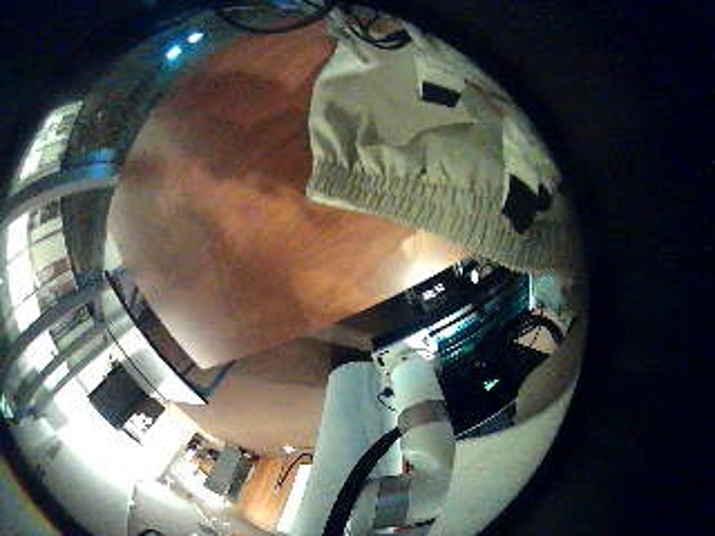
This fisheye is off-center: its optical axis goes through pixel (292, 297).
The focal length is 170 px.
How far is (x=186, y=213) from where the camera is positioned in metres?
0.26

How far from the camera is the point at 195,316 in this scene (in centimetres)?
36.6

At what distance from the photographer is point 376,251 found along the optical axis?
203 millimetres

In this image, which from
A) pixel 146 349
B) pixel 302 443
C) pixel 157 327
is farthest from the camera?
pixel 302 443

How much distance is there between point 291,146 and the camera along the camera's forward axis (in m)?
0.17

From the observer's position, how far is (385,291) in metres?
0.22

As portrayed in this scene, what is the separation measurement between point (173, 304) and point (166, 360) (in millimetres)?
464

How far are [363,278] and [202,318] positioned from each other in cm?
34.6

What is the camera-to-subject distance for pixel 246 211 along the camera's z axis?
228 mm

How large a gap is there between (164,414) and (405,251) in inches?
258.28

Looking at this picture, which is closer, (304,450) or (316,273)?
(316,273)

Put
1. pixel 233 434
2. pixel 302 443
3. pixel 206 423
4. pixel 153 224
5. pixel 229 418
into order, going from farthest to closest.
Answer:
pixel 206 423
pixel 233 434
pixel 229 418
pixel 302 443
pixel 153 224

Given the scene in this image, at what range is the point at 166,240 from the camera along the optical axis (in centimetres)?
29.7

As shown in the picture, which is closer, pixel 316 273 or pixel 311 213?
pixel 311 213

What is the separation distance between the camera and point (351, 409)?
0.79 meters

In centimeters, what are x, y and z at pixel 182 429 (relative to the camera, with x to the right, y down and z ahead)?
(-342.2, 418.6, 372.9)

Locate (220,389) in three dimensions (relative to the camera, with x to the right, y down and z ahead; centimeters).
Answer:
(-103.4, 135.4, 213.8)

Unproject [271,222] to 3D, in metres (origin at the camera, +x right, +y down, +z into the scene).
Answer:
(-0.028, -0.108, 0.226)

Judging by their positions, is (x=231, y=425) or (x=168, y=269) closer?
(x=168, y=269)

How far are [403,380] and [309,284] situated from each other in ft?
0.86

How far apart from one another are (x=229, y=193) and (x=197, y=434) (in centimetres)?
653.6

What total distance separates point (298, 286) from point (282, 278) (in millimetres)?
28

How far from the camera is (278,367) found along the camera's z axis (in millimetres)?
1515
